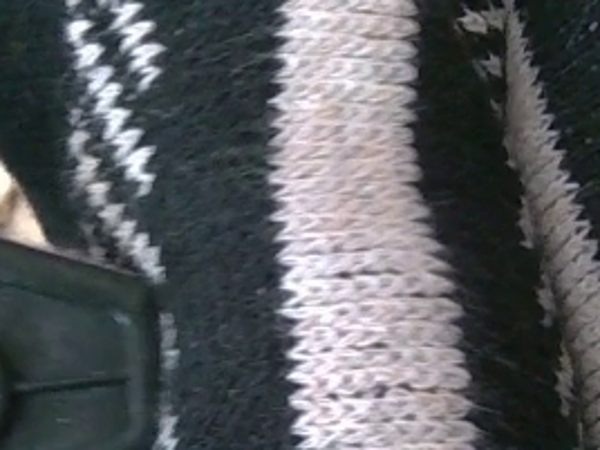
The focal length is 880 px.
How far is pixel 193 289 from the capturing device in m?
0.079

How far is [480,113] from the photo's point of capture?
0.271 feet

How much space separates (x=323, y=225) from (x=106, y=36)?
0.030 metres

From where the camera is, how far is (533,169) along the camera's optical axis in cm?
8.6

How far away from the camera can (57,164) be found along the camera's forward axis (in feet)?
0.307

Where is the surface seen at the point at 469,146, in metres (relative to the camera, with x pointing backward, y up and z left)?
(-0.080, 0.007, -0.015)

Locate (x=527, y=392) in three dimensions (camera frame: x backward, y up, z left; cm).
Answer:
(-7.1, -1.4, -1.9)

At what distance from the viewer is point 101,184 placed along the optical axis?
0.292 feet

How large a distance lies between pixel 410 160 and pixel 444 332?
1.6 cm

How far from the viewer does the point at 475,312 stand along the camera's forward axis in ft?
0.237

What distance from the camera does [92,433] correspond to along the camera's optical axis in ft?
0.251

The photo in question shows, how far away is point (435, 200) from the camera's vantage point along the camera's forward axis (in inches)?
3.01

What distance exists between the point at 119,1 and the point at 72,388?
0.036 metres

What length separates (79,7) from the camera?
0.294ft

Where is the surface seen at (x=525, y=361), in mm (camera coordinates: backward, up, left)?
(-72, -11, -19)

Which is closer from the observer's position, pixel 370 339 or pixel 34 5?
pixel 370 339

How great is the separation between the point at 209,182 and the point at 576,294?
0.117 feet

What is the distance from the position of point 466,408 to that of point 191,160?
0.109 ft

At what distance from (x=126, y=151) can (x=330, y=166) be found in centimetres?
2.1
